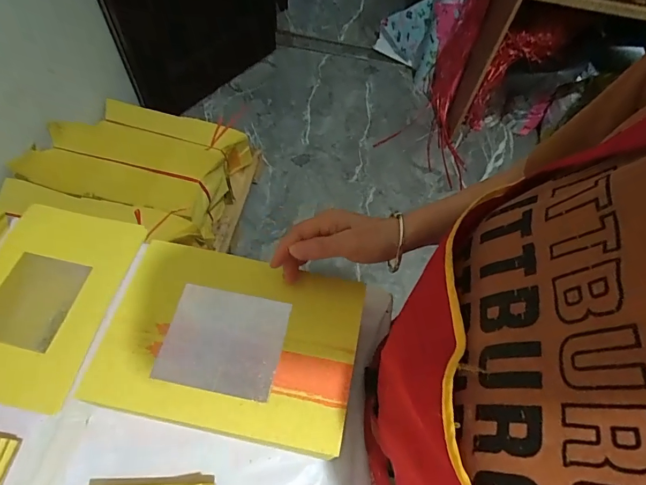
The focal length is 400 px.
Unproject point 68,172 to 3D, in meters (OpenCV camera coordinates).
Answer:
(-0.713, -0.196, 1.119)

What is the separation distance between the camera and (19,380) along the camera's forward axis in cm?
41.4

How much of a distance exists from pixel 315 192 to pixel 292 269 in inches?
52.78

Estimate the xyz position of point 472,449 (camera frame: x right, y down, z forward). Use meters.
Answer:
(0.068, 0.094, 0.182)

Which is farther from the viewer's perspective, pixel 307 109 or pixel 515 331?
pixel 307 109

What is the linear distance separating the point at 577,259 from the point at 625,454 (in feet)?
0.251

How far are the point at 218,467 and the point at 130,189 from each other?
2.851ft

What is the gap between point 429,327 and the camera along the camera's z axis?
0.243 meters

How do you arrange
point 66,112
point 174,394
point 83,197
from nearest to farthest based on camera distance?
1. point 174,394
2. point 83,197
3. point 66,112

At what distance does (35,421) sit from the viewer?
406 millimetres

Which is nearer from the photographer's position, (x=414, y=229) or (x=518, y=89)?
(x=414, y=229)

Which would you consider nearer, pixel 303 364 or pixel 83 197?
pixel 303 364

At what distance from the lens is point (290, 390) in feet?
1.138

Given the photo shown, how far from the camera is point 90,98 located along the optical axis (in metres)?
1.578

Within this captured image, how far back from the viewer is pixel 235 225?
1497 mm

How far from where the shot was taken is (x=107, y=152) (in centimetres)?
114.1

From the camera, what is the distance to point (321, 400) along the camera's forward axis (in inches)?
13.50

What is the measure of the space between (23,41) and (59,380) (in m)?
1.350

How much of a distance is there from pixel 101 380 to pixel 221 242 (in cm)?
110.6

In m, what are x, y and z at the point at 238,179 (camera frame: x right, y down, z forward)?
(-0.332, -0.245, 1.571)

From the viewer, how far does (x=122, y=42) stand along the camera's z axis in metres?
1.514

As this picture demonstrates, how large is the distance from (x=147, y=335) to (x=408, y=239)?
0.259 meters

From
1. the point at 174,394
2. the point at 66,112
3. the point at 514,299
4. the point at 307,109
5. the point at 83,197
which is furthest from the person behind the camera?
the point at 307,109
